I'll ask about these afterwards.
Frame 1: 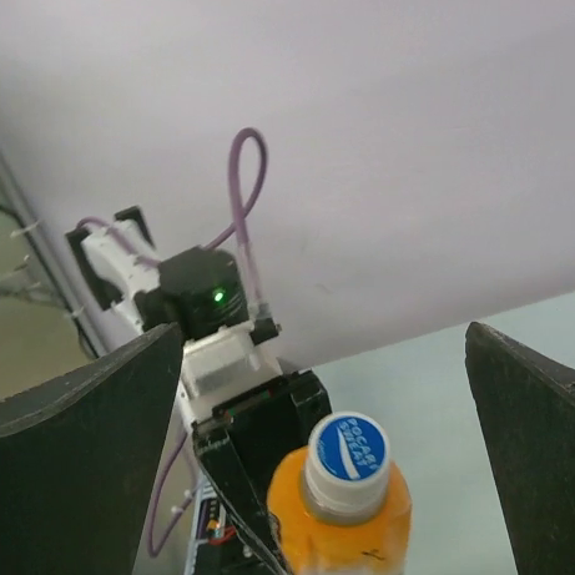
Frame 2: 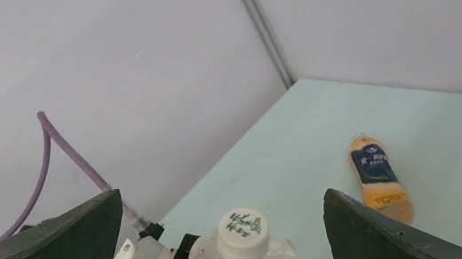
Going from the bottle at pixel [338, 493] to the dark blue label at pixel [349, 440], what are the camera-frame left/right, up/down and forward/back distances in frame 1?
Right by 0.4 cm, up by 1.6 cm and forward by 0.8 cm

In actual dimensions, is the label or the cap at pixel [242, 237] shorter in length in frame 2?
The cap

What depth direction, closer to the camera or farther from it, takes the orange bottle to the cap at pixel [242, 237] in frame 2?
Closer

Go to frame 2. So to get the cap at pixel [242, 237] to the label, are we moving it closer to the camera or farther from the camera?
Farther

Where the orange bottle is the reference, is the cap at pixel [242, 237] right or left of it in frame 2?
Left

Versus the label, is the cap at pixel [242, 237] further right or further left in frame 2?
Left

